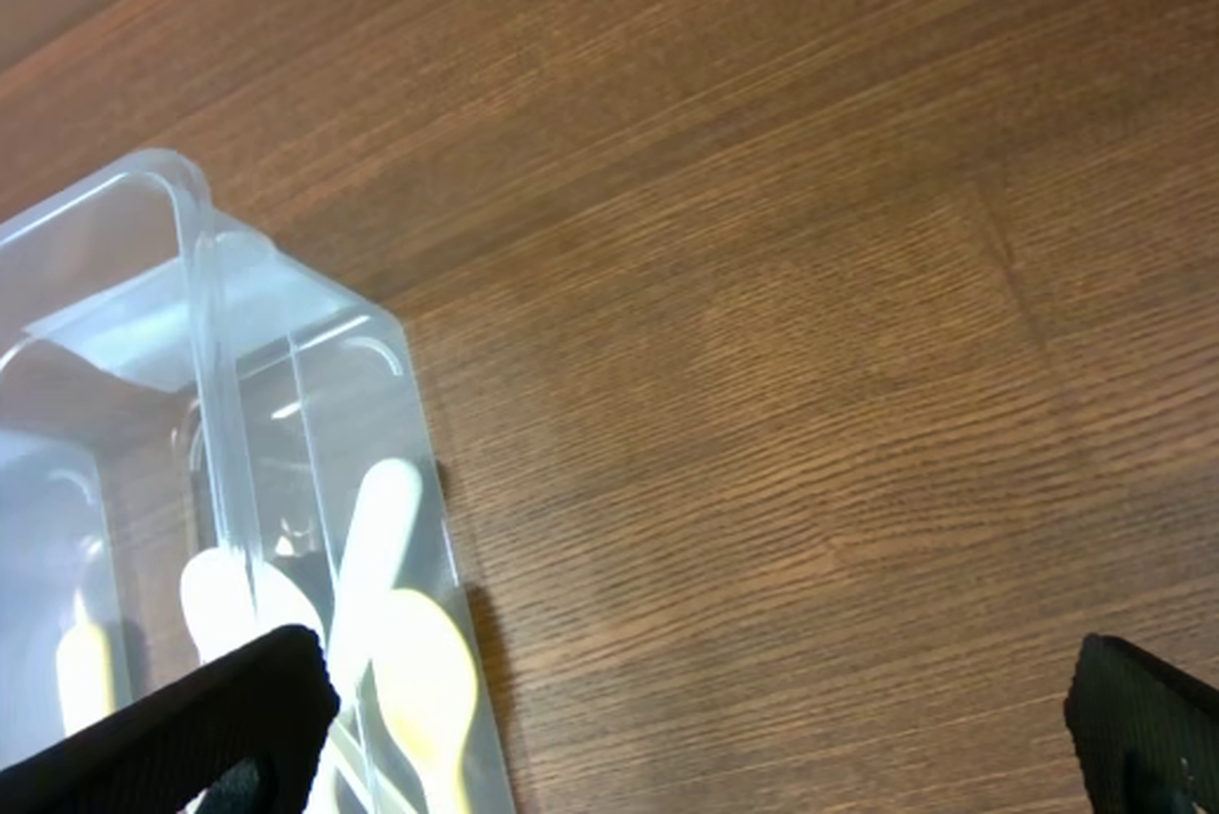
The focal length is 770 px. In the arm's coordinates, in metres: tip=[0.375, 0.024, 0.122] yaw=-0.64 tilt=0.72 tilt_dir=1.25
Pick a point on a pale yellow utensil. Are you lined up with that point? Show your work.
Pale yellow utensil: at (418, 657)
Going straight down, the gripper lands at: (822, 618)
Gap right in the picture: about -0.123 m
Gap up in the picture: about -0.013 m
Picture right, in the arm's axes = (cos(yaw), sin(yaw)) = (cos(-0.64), sin(-0.64)) = (0.802, -0.597)
Picture up, in the arm's axes = (-sin(yaw), cos(yaw)) = (0.597, 0.802)
Move = gap right * picture right + gap up * picture up = -0.123 * (0.802, -0.597) + (-0.013) * (0.597, 0.802) = (-0.106, 0.063) m
Target = tip + move = (0.375, 0.024) + (-0.106, 0.063) = (0.269, 0.087) m
Distance to move = sqrt((-0.106)^2 + 0.063^2) = 0.123 m
Lined up (within 0.02 m)? 0.123 >= 0.02, so no
